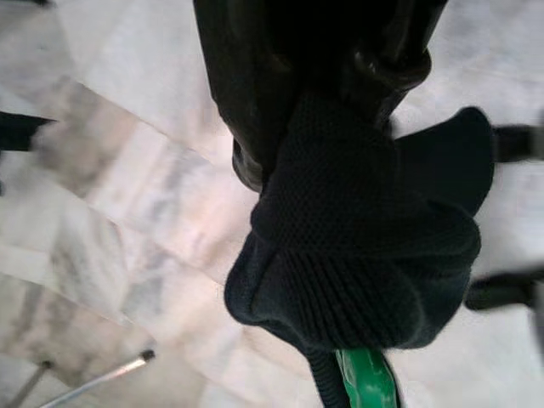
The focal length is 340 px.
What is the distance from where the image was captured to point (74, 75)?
915 millimetres

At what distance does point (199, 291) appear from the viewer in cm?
86.9

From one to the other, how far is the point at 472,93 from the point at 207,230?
63.3 cm

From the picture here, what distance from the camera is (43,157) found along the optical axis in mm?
979

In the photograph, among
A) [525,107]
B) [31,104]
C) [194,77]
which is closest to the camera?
[525,107]

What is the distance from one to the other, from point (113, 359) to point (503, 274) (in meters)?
1.01

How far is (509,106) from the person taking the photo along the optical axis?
614 mm

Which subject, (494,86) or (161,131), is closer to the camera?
(494,86)

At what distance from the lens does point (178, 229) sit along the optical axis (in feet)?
2.84

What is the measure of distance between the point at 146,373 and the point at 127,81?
2.613 feet

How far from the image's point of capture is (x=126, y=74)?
34.19 inches

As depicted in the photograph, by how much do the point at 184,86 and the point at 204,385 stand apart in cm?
77.1

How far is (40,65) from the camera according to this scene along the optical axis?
94.7 centimetres

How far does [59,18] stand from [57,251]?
65.1 centimetres

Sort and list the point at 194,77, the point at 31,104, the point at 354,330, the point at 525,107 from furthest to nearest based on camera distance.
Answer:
the point at 31,104 → the point at 194,77 → the point at 525,107 → the point at 354,330

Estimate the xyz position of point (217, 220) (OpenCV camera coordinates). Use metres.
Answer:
(-0.132, 0.024, 0.828)

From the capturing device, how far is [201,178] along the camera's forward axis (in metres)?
0.83

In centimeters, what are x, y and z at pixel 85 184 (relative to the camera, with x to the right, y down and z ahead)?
(-51.9, -7.3, 94.2)

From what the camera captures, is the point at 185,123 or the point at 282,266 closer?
the point at 282,266

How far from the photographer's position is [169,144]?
0.85m

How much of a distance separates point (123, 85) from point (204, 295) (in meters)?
0.58

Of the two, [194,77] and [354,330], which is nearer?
[354,330]

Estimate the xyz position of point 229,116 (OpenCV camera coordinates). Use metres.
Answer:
(-0.008, -0.018, 0.066)
